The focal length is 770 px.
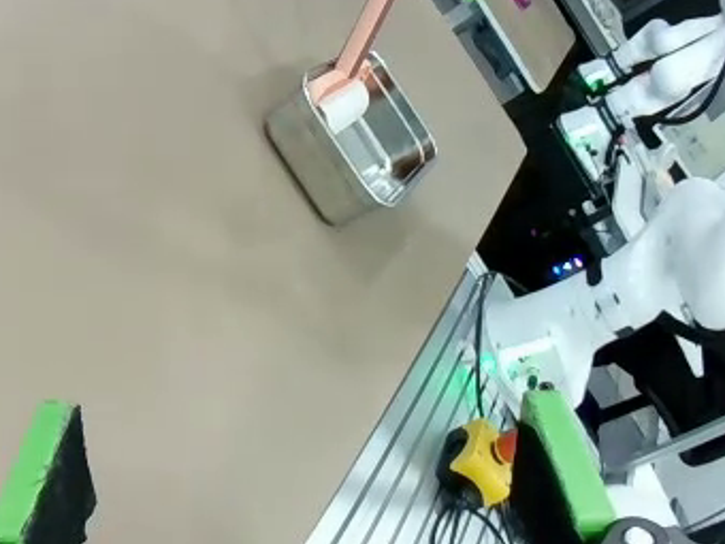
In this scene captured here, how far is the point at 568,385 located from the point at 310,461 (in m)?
0.696

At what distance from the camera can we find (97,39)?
0.494 meters

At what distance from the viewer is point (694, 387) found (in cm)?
241.6

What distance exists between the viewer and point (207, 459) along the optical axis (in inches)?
16.67

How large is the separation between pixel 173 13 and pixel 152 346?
29.3cm

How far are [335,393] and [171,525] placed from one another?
18.4 centimetres

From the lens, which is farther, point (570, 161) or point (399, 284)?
point (570, 161)

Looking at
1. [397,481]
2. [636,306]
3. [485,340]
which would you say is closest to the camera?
[397,481]

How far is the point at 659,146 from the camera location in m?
2.949

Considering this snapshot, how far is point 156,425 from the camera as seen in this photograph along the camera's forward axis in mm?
405

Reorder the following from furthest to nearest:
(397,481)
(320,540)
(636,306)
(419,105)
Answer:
1. (636,306)
2. (419,105)
3. (397,481)
4. (320,540)

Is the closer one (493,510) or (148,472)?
(148,472)

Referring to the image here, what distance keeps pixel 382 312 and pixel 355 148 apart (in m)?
0.172

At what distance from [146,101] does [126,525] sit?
28.9 cm

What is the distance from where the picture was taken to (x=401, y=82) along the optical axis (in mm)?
898

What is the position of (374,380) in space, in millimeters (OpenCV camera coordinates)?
(10, 83, 587)

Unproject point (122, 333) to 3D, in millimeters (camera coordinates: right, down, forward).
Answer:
(-131, 36, 413)

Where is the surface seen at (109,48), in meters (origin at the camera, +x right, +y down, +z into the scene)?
(-0.174, -0.154, 0.501)

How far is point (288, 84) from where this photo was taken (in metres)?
0.678

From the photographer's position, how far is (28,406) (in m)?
0.345

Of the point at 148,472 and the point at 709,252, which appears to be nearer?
the point at 148,472

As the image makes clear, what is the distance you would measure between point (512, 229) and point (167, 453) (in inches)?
77.19

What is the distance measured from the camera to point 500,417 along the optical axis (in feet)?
3.485
